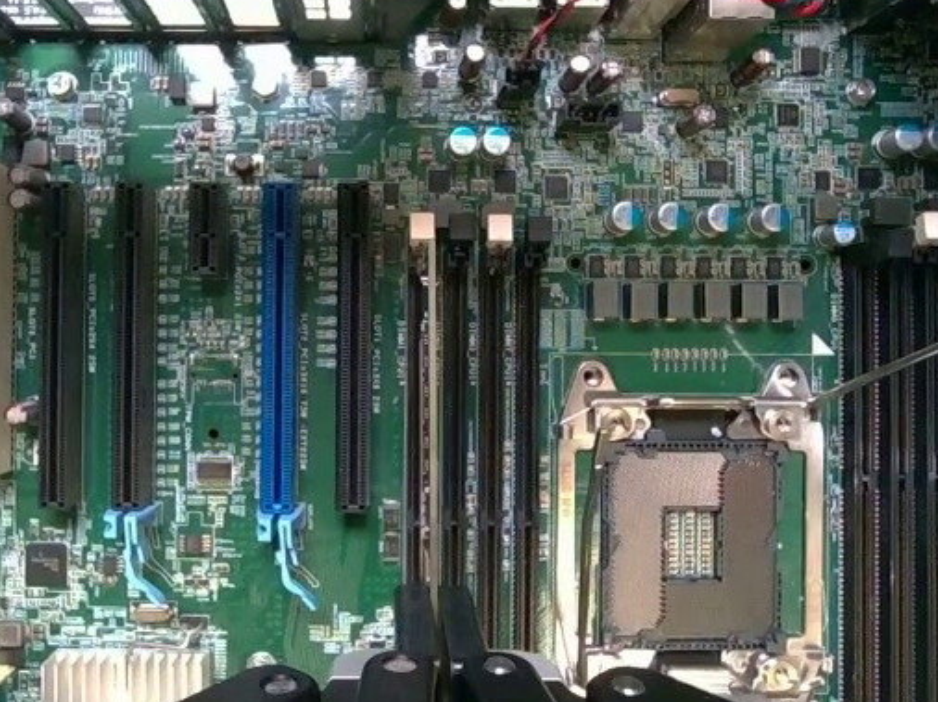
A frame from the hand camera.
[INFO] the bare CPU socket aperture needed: 5 cm
